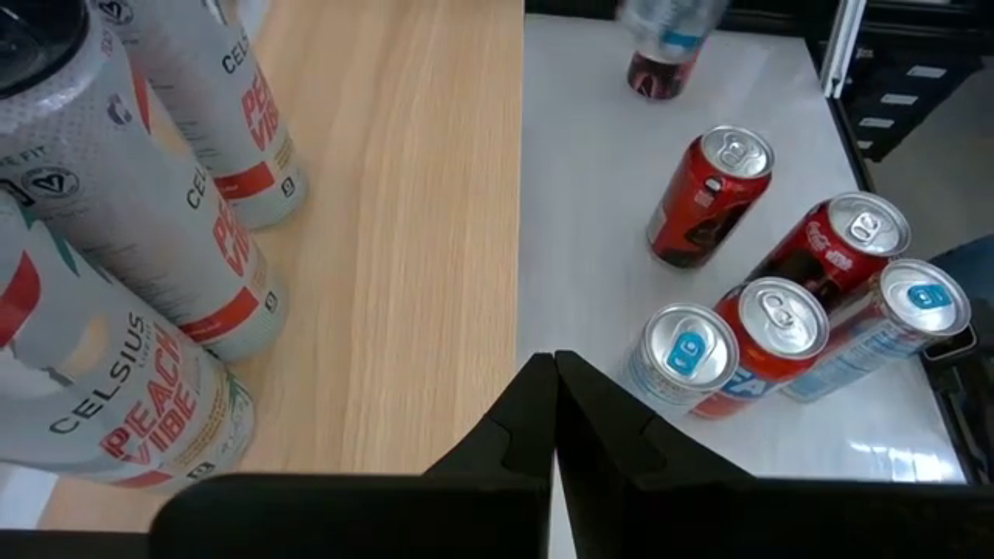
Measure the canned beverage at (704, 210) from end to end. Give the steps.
Physical size ≈ 12.3 cm
Edge pixels: (675, 265), (747, 129)
Size in the image = √((747 − 675)² + (265 − 129)²) = 154 px
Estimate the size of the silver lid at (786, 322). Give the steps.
Physical size ≈ 5.5 cm
Edge pixels: (748, 284), (817, 353)
Size in the image = √((817 − 748)² + (353 − 284)²) = 98 px
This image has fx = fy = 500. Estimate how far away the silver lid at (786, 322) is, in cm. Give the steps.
Distance = focal length × physical size / size in the image = 500 × 5.5 / 98 = 28.1 cm
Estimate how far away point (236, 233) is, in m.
0.20
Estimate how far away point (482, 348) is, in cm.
25.0
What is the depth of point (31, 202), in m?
0.13
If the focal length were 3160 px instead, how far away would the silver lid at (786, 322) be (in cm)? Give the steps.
Distance = focal length × physical size / size in the image = 3160 × 5.5 / 98 = 177.3 cm
